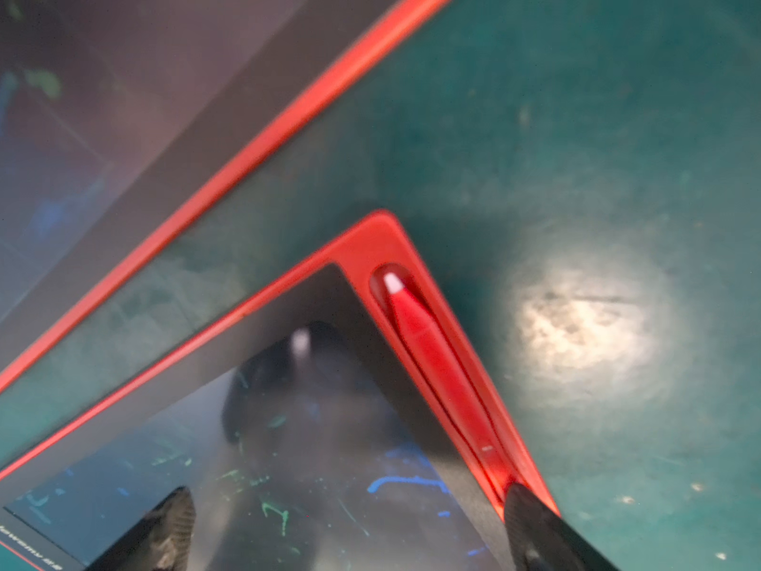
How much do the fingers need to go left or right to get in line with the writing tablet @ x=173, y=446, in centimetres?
left: 5.8 cm
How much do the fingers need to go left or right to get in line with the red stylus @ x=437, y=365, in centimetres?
right: 2.2 cm
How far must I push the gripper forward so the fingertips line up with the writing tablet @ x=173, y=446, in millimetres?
around 14 mm
